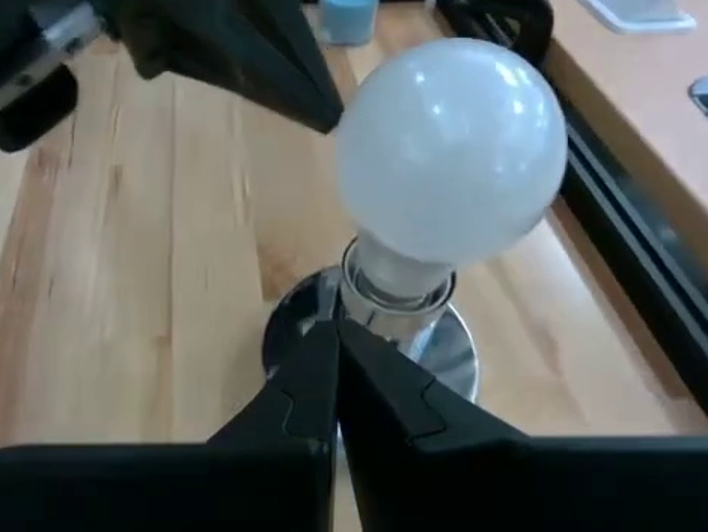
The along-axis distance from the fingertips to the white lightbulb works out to 1.3 centimeters.
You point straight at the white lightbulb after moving 2.2 centimeters to the right and 4.3 centimeters up.
